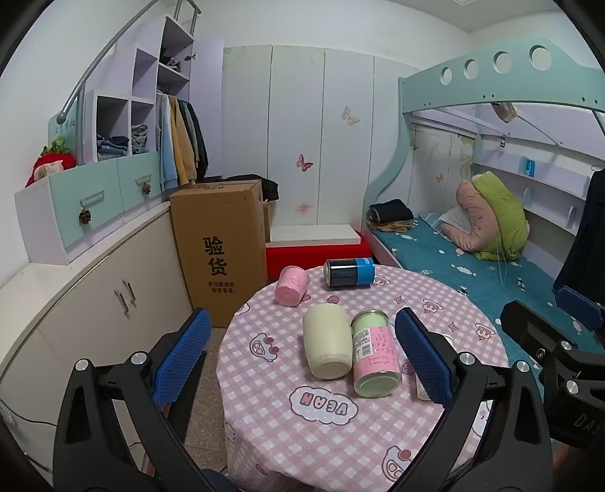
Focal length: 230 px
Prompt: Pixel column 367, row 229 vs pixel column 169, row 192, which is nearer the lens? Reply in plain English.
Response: Checking pixel column 367, row 229 against pixel column 169, row 192, the one with less depth is pixel column 169, row 192.

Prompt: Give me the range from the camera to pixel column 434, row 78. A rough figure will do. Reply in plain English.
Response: From where the picture was taken, pixel column 434, row 78 is about 997 millimeters away.

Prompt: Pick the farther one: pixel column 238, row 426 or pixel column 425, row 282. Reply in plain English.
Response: Between pixel column 238, row 426 and pixel column 425, row 282, the more distant from the lens is pixel column 425, row 282.

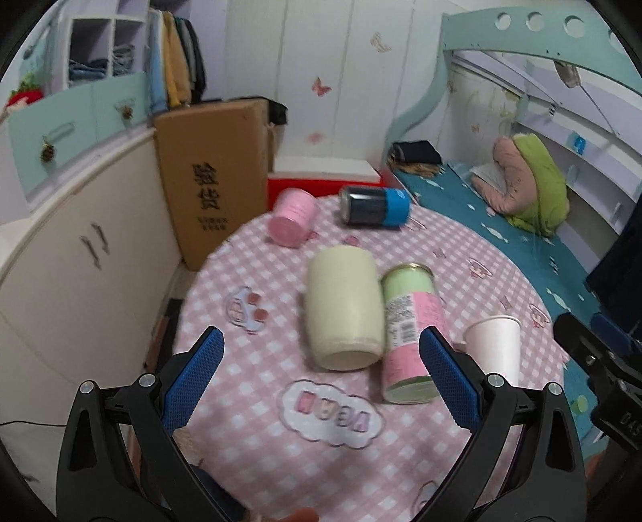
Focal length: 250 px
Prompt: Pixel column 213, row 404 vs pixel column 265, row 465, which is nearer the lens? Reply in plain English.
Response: Checking pixel column 213, row 404 against pixel column 265, row 465, the one with less depth is pixel column 265, row 465.

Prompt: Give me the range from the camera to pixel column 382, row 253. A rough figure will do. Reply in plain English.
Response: From where the picture was taken, pixel column 382, row 253 is about 372 millimeters away.

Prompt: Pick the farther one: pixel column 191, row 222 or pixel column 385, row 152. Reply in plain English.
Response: Between pixel column 191, row 222 and pixel column 385, row 152, the more distant from the lens is pixel column 385, row 152.

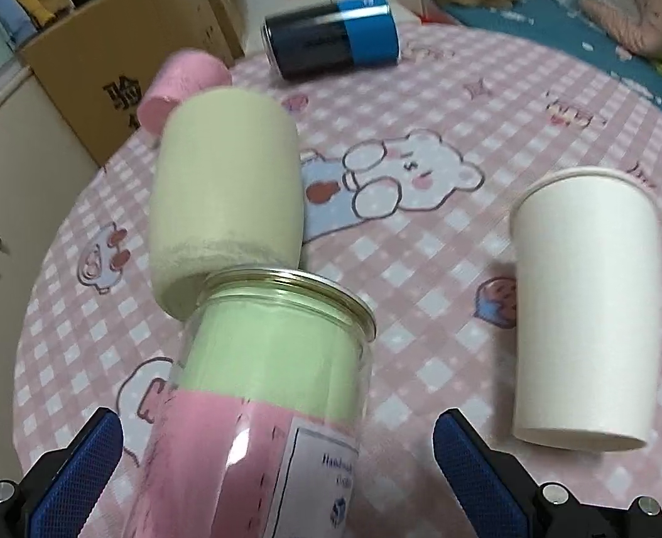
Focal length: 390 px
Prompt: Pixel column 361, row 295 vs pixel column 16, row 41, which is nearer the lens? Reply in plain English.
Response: Checking pixel column 361, row 295 against pixel column 16, row 41, the one with less depth is pixel column 361, row 295.

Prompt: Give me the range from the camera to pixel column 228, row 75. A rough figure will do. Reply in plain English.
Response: From where the picture was taken, pixel column 228, row 75 is about 309 millimeters away.

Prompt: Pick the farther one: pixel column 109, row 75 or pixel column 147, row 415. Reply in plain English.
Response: Between pixel column 109, row 75 and pixel column 147, row 415, the more distant from the lens is pixel column 109, row 75.

